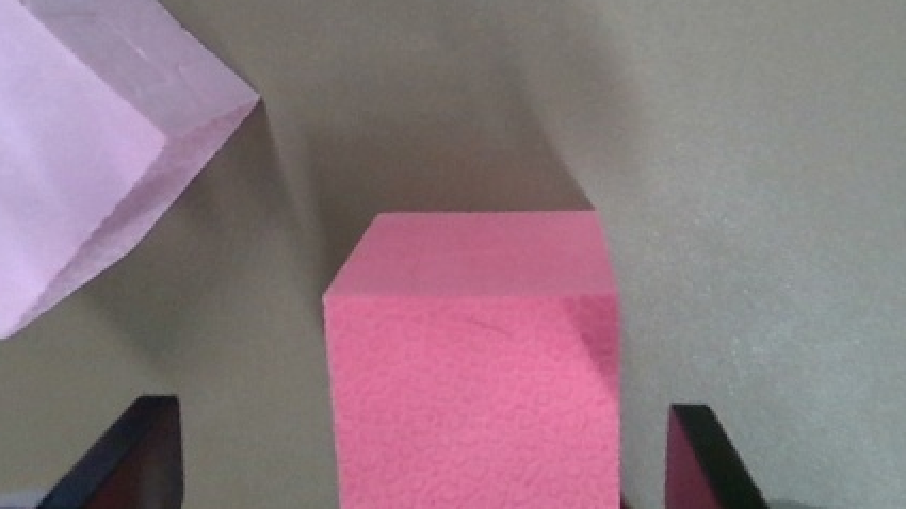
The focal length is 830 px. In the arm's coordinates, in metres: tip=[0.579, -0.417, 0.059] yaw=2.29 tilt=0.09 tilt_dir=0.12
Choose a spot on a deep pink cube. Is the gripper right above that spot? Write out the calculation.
Deep pink cube: pixel (476, 414)
Going straight down, the gripper lands at: (428, 437)
Error right in the picture ≈ 0.010 m
Error up in the picture ≈ 0.006 m
Picture right, in the arm's axes = (cos(yaw), sin(yaw)) = (cos(2.29), sin(2.29)) = (-0.659, 0.752)
Picture up, in the arm's axes = (-sin(yaw), cos(yaw)) = (-0.752, -0.659)
Move = error right × picture right + error up × picture up = 0.010 × (-0.659, 0.752) + 0.006 × (-0.752, -0.659) = (-0.011, 0.004) m
Goal = tip + move = (0.579, -0.417) + (-0.011, 0.004) = (0.568, -0.413) m
Length of the move = √((-0.011)² + 0.004²) = 0.012 m
Lined up (within 0.02 m)? 0.012 < 0.02, so yes
